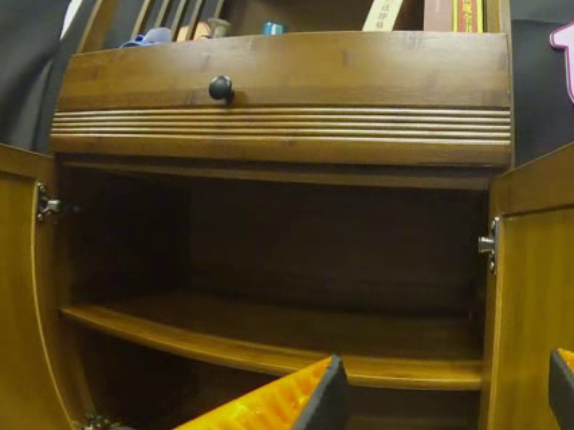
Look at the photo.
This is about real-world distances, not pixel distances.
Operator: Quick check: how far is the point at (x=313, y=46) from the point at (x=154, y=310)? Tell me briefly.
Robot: I get 518 millimetres.
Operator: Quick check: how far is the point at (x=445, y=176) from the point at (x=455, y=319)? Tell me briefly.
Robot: I get 393 millimetres.
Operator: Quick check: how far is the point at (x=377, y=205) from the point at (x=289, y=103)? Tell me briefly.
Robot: I get 402 millimetres.
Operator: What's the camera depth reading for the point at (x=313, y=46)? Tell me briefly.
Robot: About 417 millimetres.
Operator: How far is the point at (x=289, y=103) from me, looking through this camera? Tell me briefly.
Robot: Around 416 millimetres.
